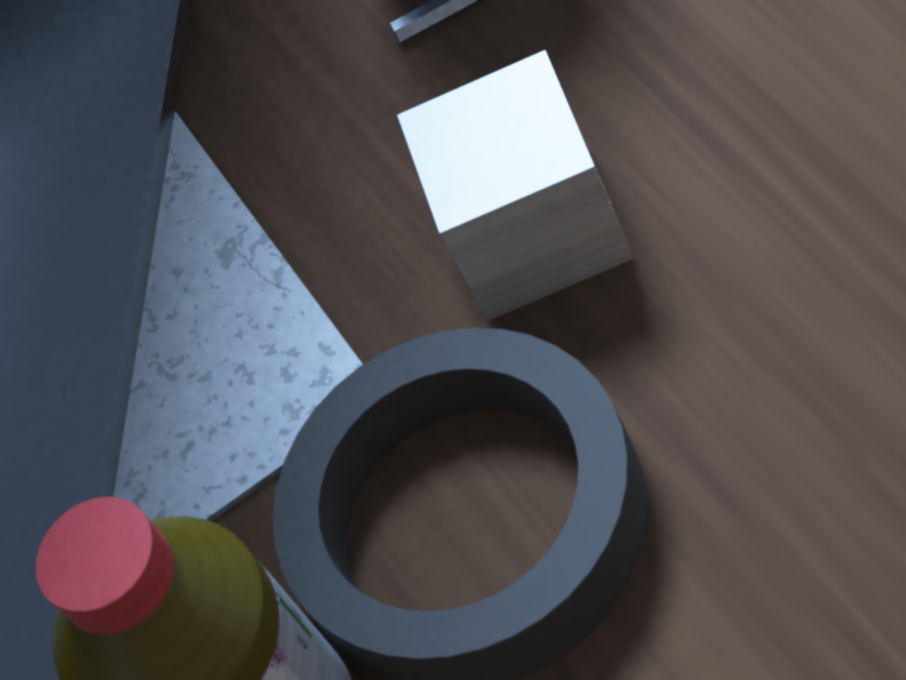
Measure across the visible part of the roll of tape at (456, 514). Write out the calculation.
Actual span: about 10.2 cm
Opposite edges: (321, 628), (604, 391)
Span in pixels = sqrt((604 - 321)^2 + (628 - 391)^2) = 369 px
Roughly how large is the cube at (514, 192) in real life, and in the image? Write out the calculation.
Actual span: about 6.7 cm
Opposite edges: (468, 84), (556, 290)
Span in pixels = sqrt((556 - 468)^2 + (290 - 84)^2) = 224 px
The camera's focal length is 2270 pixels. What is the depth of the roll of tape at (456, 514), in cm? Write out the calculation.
Depth = focal length * actual span / span in pixels = 2270 * 10.2 / 369 = 62.7 cm
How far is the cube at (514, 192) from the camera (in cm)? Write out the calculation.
Depth = focal length * actual span / span in pixels = 2270 * 6.7 / 224 = 67.9 cm
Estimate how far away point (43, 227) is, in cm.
74.6
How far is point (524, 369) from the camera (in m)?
0.644
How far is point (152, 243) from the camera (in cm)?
73.9
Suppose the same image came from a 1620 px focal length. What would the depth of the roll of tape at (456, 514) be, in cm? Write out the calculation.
Depth = focal length * actual span / span in pixels = 1620 * 10.2 / 369 = 44.8 cm
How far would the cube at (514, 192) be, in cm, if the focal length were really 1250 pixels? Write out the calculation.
Depth = focal length * actual span / span in pixels = 1250 * 6.7 / 224 = 37.4 cm
